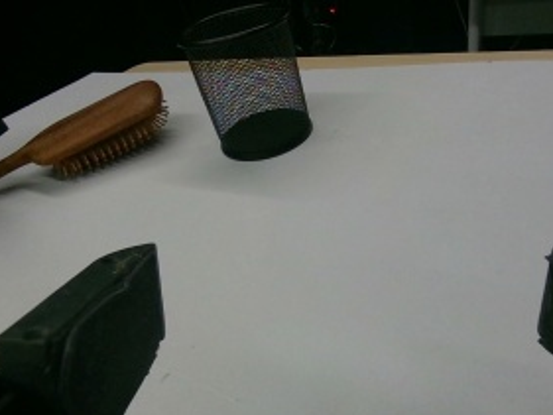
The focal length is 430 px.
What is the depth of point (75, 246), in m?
0.31
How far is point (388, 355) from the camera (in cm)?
19.2
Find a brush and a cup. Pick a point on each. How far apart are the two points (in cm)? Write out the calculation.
Brush: pixel (93, 126), depth ≈ 37.2 cm
Cup: pixel (250, 83), depth ≈ 31.2 cm
Offset in the image plane ≈ 14.8 cm
Depth offset = 37.2 - 31.2 = 6.0 cm
Distance = sqrt(offset in the image plane^2 + depth offset^2) = sqrt(14.8^2 + 6.0^2) = 16.0 cm
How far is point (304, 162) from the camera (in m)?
0.34
